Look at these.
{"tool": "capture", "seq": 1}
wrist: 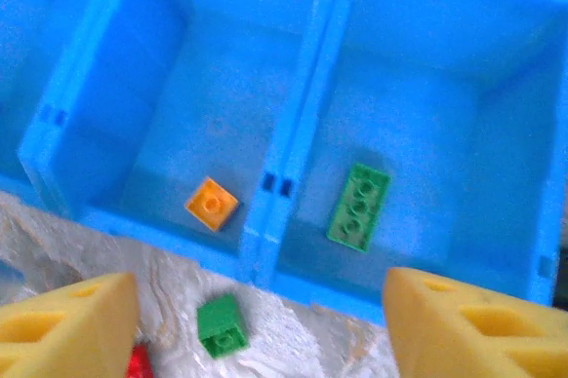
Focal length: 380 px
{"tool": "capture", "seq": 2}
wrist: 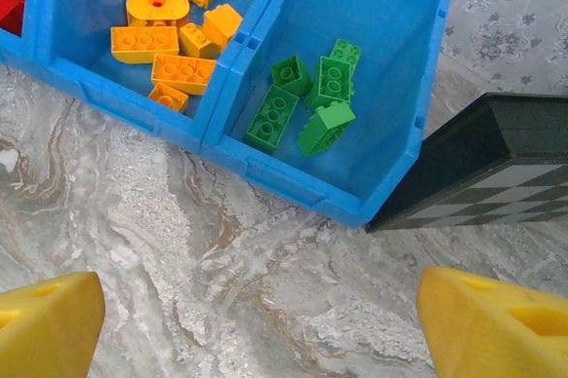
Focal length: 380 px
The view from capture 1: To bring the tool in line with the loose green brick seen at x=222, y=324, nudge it left.
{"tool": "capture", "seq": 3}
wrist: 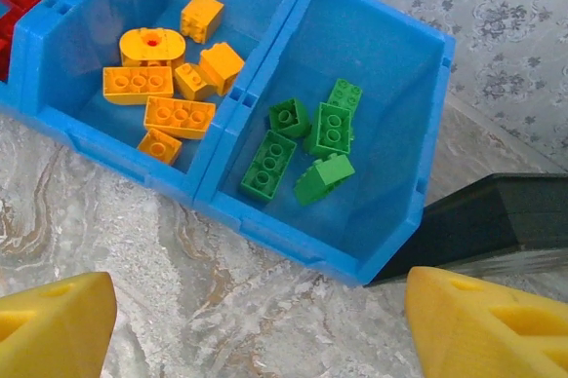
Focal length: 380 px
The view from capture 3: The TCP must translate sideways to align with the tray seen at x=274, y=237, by 1.4 cm to the right.
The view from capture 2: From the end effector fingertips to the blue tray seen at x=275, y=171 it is 22.1 cm.
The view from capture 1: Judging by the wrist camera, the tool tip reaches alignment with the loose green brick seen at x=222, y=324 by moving down.
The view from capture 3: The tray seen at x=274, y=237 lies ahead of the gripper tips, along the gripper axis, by 17.4 cm.
